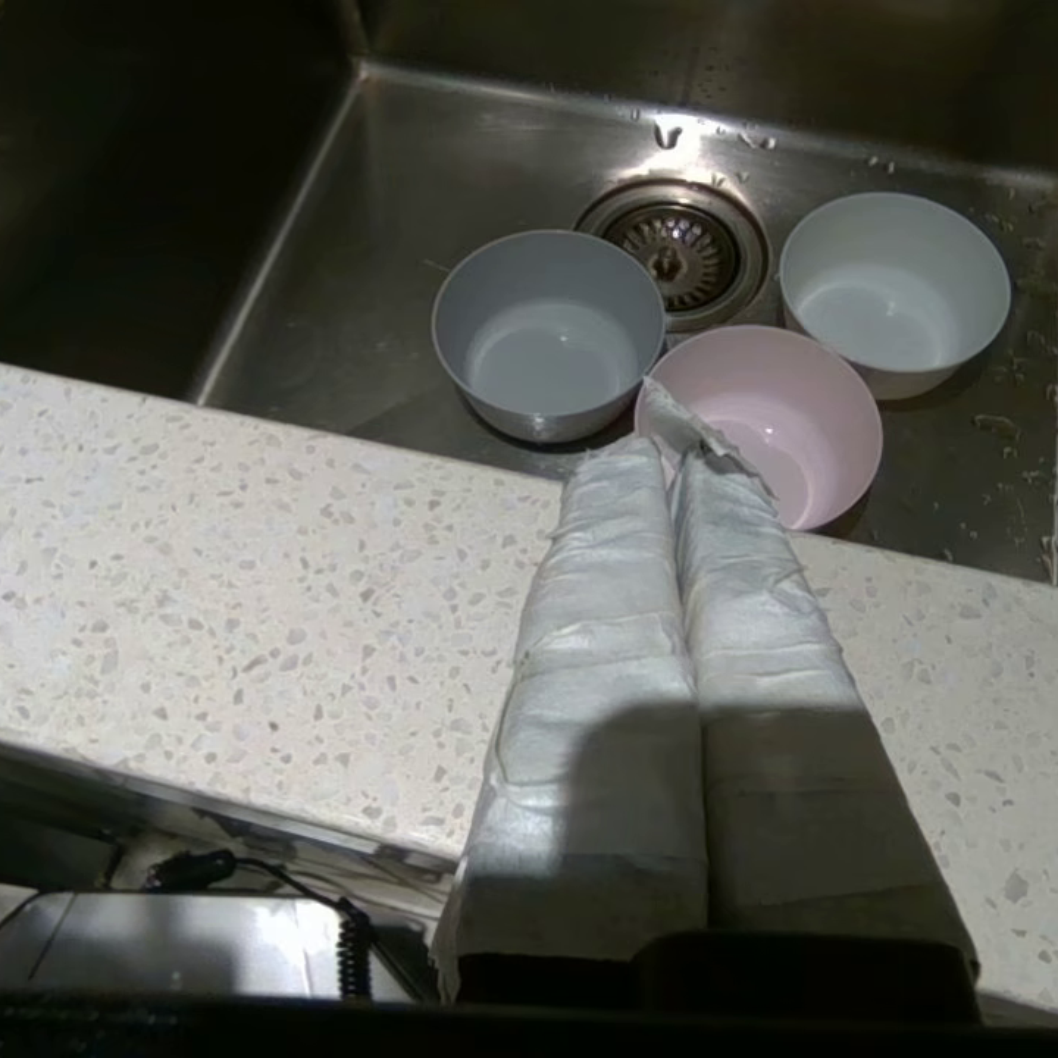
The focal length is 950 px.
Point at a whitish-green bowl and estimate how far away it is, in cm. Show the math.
Pixel: (892, 281)
Opposite edges: (814, 209), (975, 355)
Size in pixels = sqrt((975 - 814)^2 + (355 - 209)^2) = 217 px
Physical size: about 12.1 cm
Distance from the camera = focal length * physical size / size in pixels = 950 * 12.1 / 217 = 53.0 cm
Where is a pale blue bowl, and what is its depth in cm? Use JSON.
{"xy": [545, 332], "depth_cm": 52.9}
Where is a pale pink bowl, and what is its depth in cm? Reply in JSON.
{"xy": [782, 420], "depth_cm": 48.9}
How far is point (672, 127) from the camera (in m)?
0.59
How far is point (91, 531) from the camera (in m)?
0.23
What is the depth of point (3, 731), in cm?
21.4
